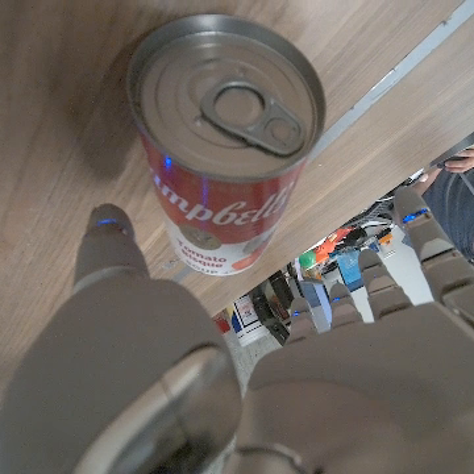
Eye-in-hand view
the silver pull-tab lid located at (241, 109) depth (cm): 10
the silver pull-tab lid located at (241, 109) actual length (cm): 4
